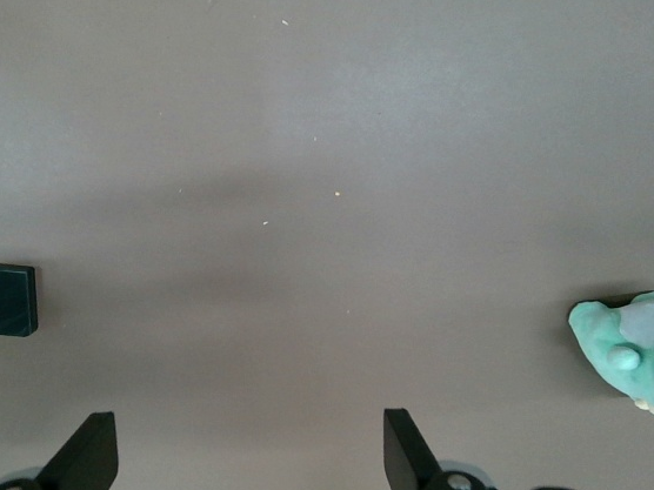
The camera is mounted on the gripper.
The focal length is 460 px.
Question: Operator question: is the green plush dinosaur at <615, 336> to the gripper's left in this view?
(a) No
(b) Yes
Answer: (a) No

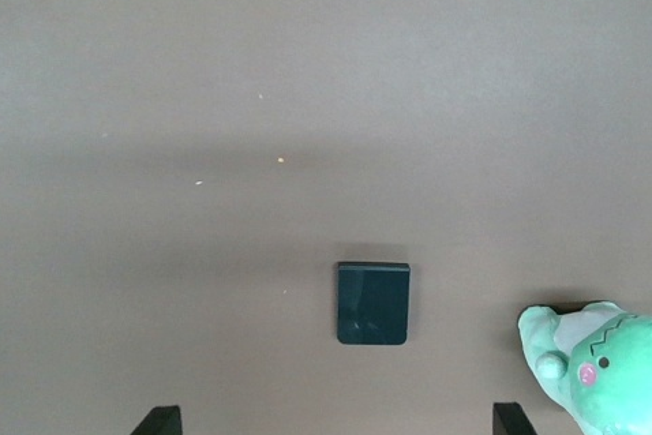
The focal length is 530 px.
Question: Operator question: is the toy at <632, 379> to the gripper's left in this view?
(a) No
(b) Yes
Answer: (a) No

